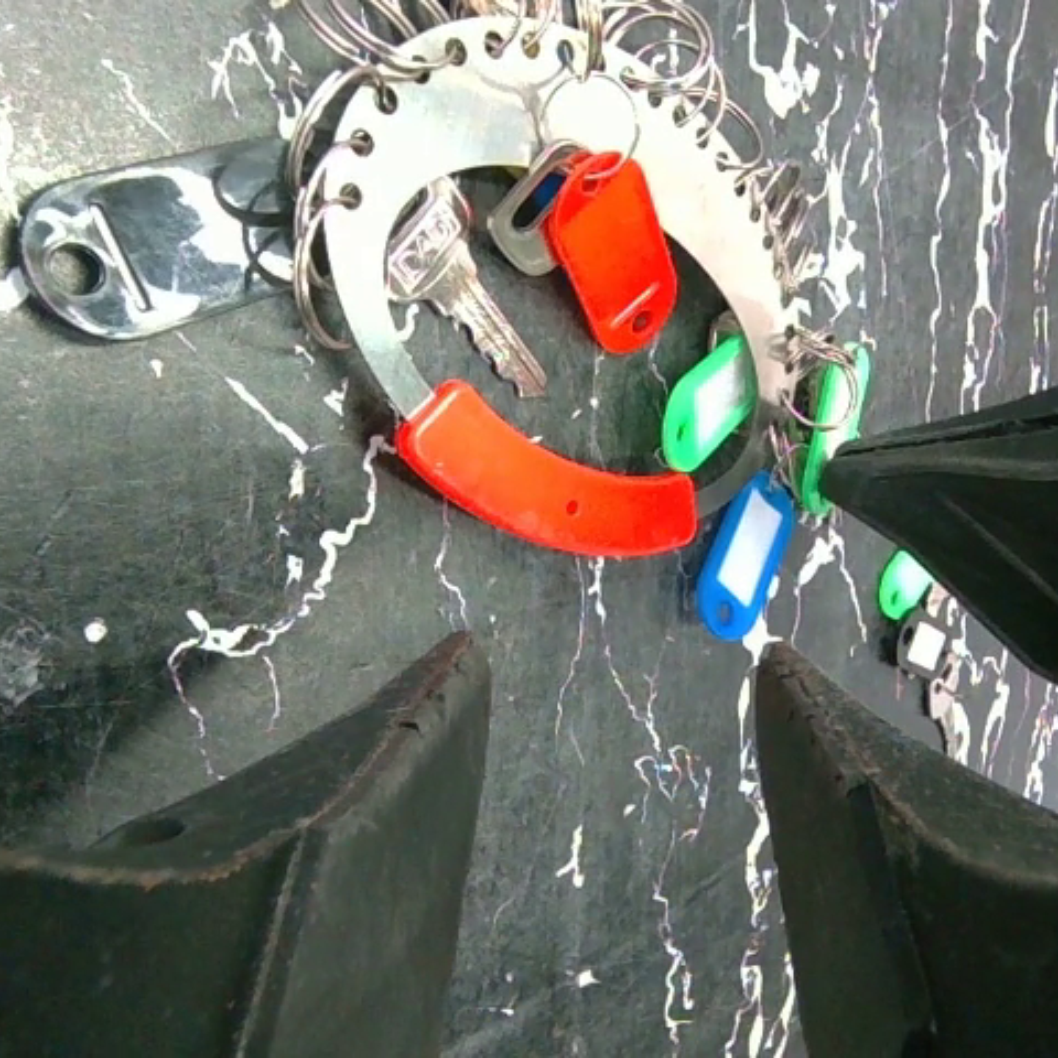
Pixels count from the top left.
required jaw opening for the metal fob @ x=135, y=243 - 2 cm
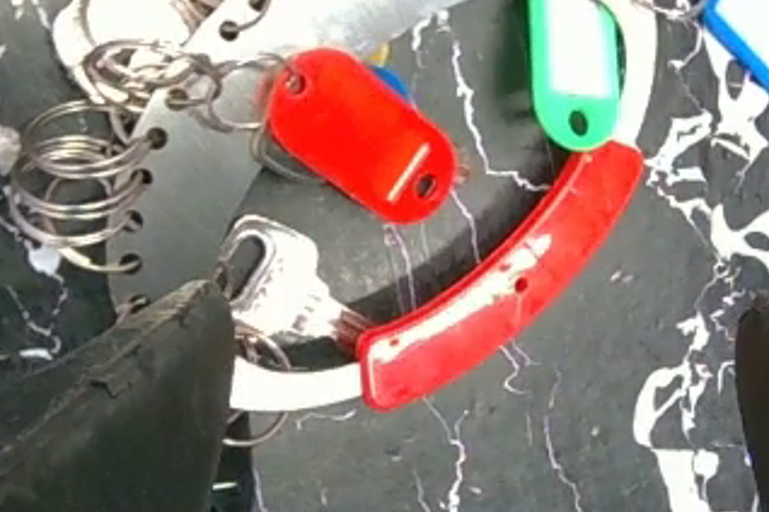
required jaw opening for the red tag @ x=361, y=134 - 2 cm
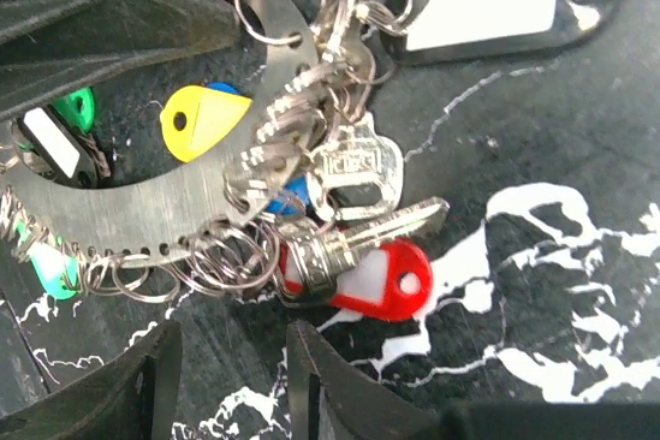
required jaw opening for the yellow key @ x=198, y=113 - 3 cm
